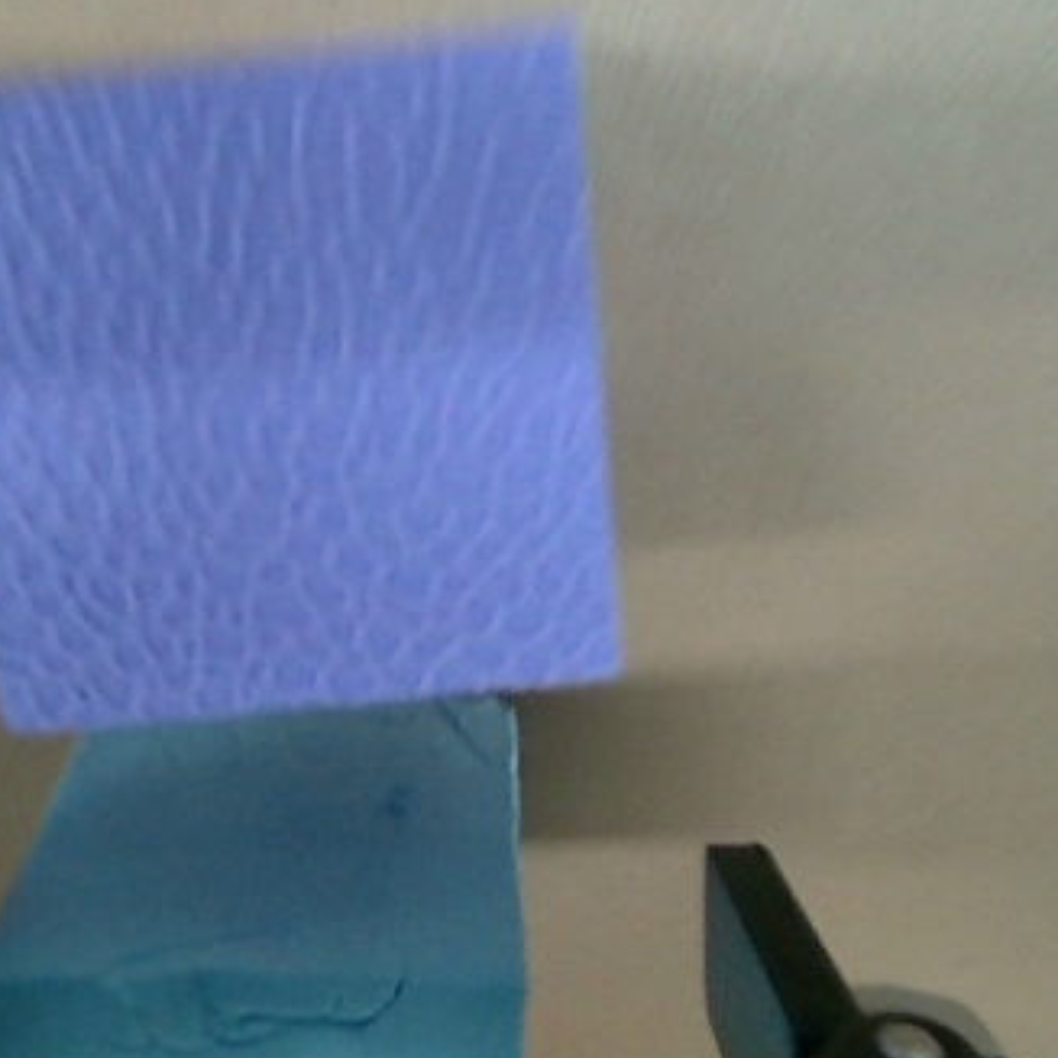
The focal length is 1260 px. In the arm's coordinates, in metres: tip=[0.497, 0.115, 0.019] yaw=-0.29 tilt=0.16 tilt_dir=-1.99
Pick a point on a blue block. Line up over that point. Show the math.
Blue block: pixel (250, 988)
Where the gripper would land: (346, 891)
Error right in the picture ≈ -0.005 m
Error up in the picture ≈ 0.018 m (measured in the arm's xy plane; from this camera angle, the point appears below the landing spot)
Picture right, in the arm's axes = (cos(yaw), sin(yaw)) = (cos(-0.29), sin(-0.29)) = (0.958, -0.286)
Picture up, in the arm's axes = (-sin(yaw), cos(yaw)) = (0.286, 0.958)
Move = error right * picture right + error up * picture up = -0.005 * (0.958, -0.286) + 0.018 * (0.286, 0.958) = (0.000, 0.019) m
Goal = tip + move = (0.497, 0.115) + (0.000, 0.019) = (0.497, 0.134) m
Length of the move = sqrt(0.000^2 + 0.019^2) = 0.019 m
Lined up before moving (within 0.02 m)? 0.019 < 0.02, so yes
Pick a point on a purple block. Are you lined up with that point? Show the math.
Purple block: pixel (260, 325)
Where the gripper would land: (346, 891)
Error right in the picture ≈ -0.003 m
Error up in the picture ≈ 0.083 m
Picture right, in the arm's axes = (cos(yaw), sin(yaw)) = (cos(-0.29), sin(-0.29)) = (0.958, -0.286)
Picture up, in the arm's axes = (-sin(yaw), cos(yaw)) = (0.286, 0.958)
Move = error right * picture right + error up * picture up = -0.003 * (0.958, -0.286) + 0.083 * (0.286, 0.958) = (0.021, 0.080) m
Goal = tip + move = (0.497, 0.115) + (0.021, 0.080) = (0.518, 0.195) m
Length of the move = sqrt(0.021^2 + 0.080^2) = 0.083 m
Lined up (within 0.02 m)? 0.083 >= 0.02, so no
